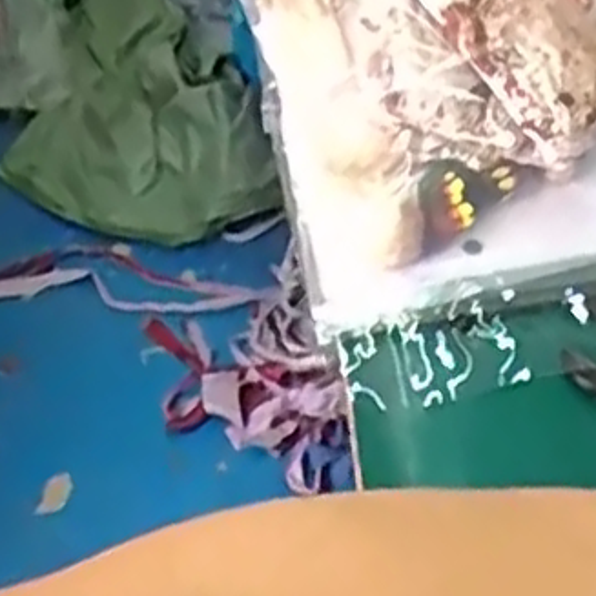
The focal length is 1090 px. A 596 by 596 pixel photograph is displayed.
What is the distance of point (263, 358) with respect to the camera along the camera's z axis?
143.6cm

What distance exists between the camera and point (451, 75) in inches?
22.38

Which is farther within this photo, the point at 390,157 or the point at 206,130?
the point at 206,130

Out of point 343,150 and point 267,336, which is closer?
point 343,150

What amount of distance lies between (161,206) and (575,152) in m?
1.174

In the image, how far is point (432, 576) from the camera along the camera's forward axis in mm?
268

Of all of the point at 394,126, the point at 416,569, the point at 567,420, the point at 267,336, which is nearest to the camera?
the point at 416,569

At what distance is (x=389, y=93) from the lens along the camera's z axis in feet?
1.894

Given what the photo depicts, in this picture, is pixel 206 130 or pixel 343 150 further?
pixel 206 130

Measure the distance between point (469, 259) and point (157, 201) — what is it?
45.30 inches

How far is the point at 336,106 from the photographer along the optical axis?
60.4 cm

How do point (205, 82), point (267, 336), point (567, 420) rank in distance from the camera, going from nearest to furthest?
point (567, 420)
point (267, 336)
point (205, 82)

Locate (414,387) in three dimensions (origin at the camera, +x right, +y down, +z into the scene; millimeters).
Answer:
(56, 42, 519)

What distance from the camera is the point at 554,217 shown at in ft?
1.958

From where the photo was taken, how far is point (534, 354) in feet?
1.717

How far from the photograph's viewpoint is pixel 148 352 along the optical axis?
1492 millimetres

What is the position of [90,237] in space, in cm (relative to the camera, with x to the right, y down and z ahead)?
(-31.2, -9.2, 166.8)

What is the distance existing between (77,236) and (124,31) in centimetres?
34.5

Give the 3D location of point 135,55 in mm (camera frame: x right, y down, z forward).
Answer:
(-265, -396, 1779)

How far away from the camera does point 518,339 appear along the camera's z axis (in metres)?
0.528

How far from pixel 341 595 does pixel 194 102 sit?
142.2 centimetres

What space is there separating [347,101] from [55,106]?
1.224m

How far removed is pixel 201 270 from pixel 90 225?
0.204 m
